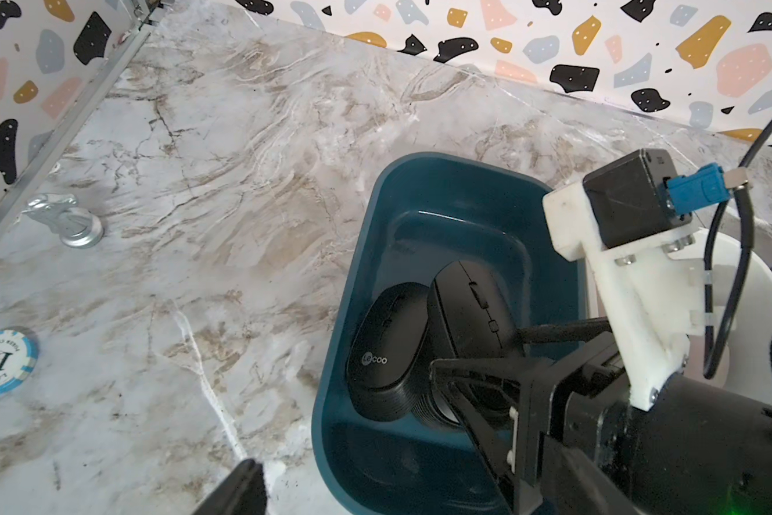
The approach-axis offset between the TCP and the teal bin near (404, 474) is 11.4 centimeters.
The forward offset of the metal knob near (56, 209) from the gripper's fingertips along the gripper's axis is 20.2 centimeters.
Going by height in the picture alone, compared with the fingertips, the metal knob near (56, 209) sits higher.
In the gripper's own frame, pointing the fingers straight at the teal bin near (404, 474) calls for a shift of 0.1 centimeters right and 16.0 centimeters down.
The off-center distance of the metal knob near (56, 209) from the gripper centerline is 24.9 centimeters left.
